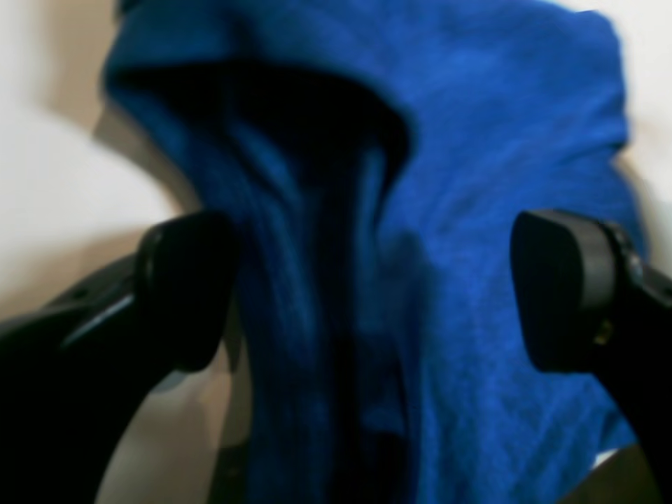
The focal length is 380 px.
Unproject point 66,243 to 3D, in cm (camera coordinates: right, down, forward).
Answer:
(-7.9, -0.2, 12.2)

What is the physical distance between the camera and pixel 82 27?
129mm

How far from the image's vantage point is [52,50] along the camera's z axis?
126 mm

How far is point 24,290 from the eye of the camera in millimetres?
118

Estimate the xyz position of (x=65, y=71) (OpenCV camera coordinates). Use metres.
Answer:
(-0.082, -0.055, 0.126)

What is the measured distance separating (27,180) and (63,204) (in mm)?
11

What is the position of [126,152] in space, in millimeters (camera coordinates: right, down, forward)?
(-66, -32, 129)

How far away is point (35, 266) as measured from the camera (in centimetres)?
11.9

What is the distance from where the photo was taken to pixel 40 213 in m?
0.121

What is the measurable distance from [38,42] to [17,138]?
0.100 ft

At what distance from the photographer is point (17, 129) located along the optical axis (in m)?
0.121

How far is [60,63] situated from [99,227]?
5.2cm

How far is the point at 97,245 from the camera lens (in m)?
0.125

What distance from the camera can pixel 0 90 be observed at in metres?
0.121

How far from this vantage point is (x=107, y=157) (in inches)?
5.02

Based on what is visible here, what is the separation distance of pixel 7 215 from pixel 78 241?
0.018m
